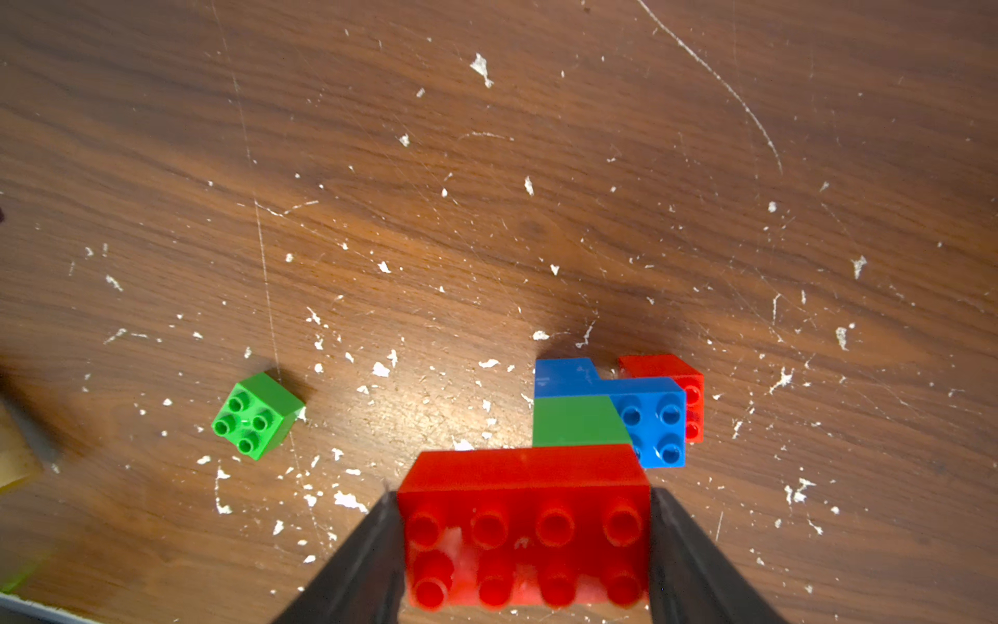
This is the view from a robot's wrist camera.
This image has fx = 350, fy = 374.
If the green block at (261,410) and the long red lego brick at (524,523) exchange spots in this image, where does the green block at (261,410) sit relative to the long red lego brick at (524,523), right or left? right
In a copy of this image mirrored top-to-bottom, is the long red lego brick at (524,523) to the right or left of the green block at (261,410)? right
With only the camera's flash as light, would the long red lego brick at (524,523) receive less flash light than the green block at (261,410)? no
